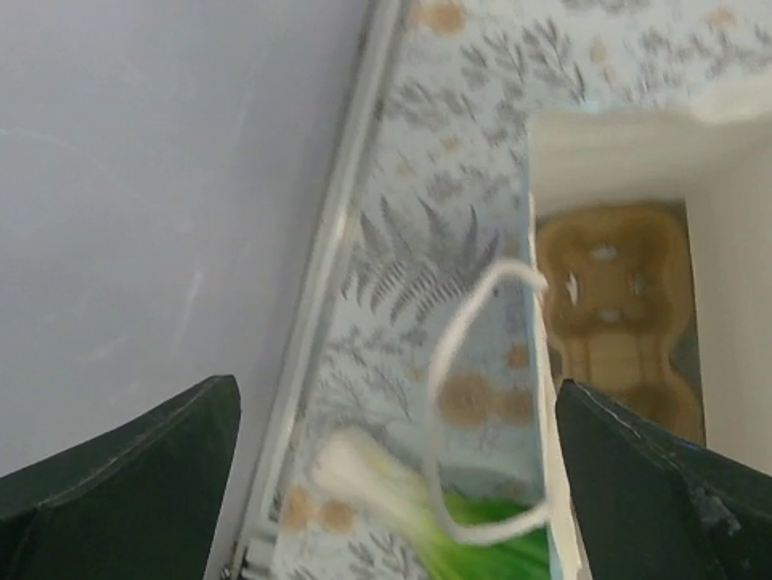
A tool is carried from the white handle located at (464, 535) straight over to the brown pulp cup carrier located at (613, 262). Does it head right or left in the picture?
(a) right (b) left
(a)
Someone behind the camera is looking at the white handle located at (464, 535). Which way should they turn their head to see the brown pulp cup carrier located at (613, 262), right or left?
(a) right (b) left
(a)
